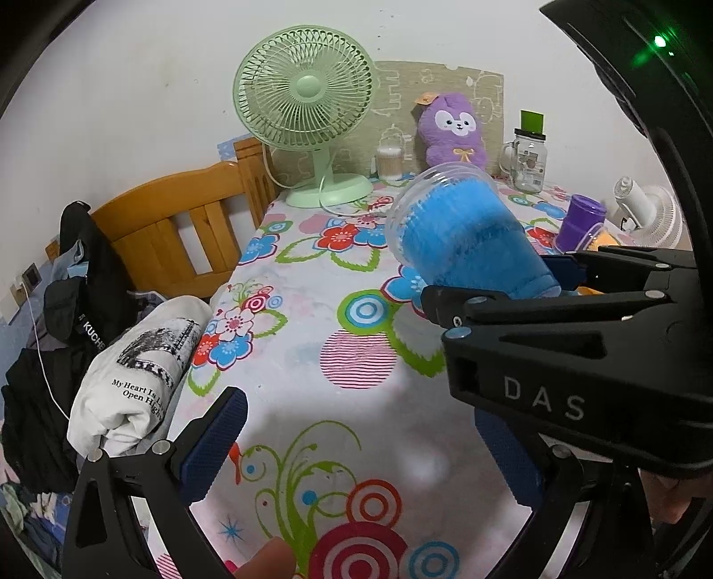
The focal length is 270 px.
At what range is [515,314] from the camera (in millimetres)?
73

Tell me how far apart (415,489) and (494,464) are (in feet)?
0.161

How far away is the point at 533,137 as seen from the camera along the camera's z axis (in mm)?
393

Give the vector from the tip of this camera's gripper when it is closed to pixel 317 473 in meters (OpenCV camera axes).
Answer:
(-0.024, 0.060, 0.008)

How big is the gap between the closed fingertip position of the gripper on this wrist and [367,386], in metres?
0.056

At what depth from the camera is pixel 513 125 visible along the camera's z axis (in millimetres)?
492

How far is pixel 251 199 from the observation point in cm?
54.6

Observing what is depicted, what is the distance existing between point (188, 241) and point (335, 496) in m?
0.724

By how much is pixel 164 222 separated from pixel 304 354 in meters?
0.631

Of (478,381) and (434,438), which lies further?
(434,438)

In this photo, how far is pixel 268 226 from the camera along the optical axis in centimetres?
41.3

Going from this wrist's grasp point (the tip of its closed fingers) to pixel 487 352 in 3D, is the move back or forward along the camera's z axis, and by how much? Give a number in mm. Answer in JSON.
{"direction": "back", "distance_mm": 72}

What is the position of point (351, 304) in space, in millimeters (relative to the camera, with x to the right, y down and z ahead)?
(-7, -5, 249)

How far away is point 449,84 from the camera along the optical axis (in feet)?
1.432

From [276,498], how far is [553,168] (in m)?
0.897

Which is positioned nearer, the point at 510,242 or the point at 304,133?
the point at 510,242

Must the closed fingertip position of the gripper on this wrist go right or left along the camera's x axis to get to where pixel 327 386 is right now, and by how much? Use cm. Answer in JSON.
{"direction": "left", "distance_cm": 2.2}

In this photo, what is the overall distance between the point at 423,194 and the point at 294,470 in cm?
16.9

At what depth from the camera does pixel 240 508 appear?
12.0cm

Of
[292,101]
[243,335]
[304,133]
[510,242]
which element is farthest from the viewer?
[304,133]

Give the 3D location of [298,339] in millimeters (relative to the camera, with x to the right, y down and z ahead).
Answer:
(-50, 24, 222)

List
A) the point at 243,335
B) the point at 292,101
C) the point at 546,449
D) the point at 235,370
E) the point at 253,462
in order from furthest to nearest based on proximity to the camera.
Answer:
the point at 292,101 > the point at 243,335 > the point at 235,370 > the point at 253,462 > the point at 546,449

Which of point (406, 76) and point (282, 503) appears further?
point (406, 76)

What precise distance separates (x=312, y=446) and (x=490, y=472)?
0.356 feet

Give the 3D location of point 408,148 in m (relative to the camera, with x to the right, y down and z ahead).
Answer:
(0.114, -0.372, 0.543)

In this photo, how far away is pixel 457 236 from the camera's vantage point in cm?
11.3

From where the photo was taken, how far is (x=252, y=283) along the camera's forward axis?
0.968 ft
